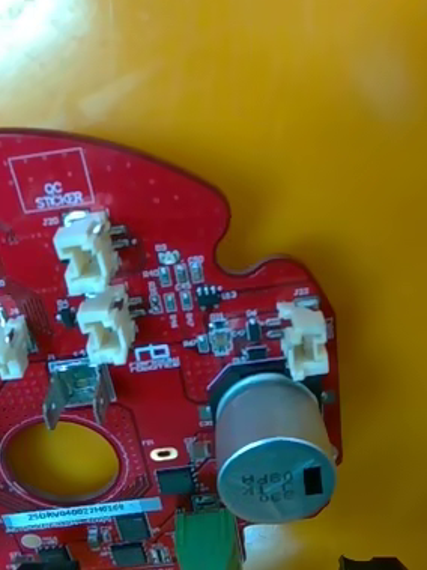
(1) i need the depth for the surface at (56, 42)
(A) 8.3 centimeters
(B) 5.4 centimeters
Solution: A
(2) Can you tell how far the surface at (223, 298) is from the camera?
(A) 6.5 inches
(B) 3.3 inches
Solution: B
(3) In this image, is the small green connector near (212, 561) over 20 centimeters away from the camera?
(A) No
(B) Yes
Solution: A
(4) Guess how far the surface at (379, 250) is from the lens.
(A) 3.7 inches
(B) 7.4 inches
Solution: A
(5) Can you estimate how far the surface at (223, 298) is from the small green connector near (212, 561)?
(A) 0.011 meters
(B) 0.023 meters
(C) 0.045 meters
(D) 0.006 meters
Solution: C
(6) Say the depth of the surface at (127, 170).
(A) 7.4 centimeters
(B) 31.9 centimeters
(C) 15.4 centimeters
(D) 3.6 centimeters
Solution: A
